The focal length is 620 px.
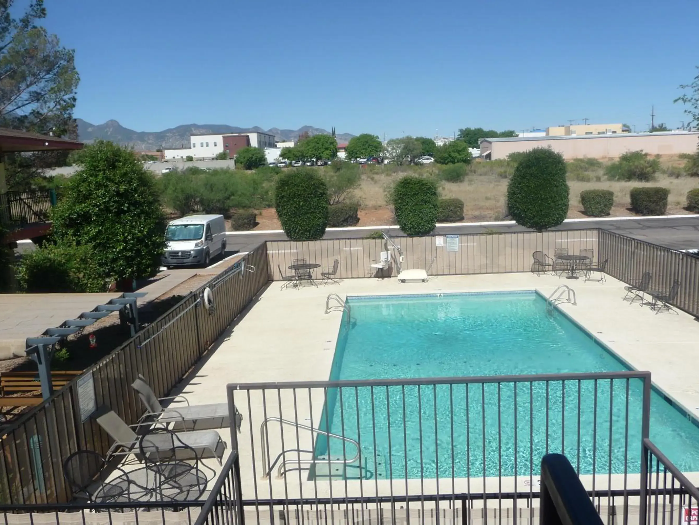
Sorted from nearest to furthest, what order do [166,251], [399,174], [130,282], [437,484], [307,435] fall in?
[437,484] < [307,435] < [130,282] < [166,251] < [399,174]

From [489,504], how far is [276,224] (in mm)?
30447

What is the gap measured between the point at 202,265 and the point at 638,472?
62.7 ft

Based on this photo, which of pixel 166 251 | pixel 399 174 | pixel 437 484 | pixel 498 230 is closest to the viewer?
pixel 437 484

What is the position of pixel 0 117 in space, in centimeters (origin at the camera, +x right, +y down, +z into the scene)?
(-1517, -627, 2722)

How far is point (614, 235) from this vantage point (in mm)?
18063

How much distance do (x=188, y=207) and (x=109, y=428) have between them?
109 ft

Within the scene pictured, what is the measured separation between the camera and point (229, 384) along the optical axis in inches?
191

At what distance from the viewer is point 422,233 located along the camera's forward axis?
21.8 meters

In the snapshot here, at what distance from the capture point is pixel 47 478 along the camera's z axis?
20.6 feet

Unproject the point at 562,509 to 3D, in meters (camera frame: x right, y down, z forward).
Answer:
(0.41, 0.48, 1.20)

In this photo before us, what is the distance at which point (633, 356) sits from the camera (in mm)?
11030

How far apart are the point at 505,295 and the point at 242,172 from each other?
3804 cm

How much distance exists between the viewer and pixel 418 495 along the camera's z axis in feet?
18.2

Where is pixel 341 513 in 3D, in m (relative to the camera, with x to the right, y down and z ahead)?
(-0.07, 2.27, 5.63)

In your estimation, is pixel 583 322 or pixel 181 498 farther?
pixel 583 322

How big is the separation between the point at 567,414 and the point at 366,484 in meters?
4.17

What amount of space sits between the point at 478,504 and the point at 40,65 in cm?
2786

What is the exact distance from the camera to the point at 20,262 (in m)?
15.2

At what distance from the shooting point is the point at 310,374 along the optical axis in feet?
35.5

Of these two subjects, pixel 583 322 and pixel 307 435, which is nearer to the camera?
pixel 307 435

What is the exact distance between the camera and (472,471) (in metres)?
7.89

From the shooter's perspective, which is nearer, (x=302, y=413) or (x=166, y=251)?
(x=302, y=413)
